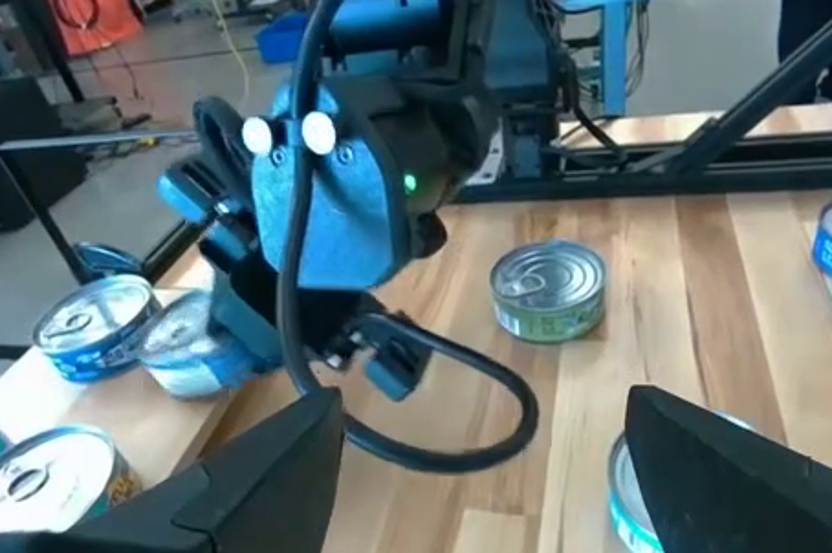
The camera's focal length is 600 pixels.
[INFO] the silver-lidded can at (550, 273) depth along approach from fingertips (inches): 13.0
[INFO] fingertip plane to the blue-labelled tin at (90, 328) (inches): 11.3
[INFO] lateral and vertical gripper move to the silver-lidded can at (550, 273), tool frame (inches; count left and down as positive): [-2.8, 2.7]
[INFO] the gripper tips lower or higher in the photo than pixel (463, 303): lower
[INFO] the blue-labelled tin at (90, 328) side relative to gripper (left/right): left
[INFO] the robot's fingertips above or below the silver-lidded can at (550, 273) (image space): below
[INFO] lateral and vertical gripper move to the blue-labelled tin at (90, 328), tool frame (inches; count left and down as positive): [10.0, 3.8]
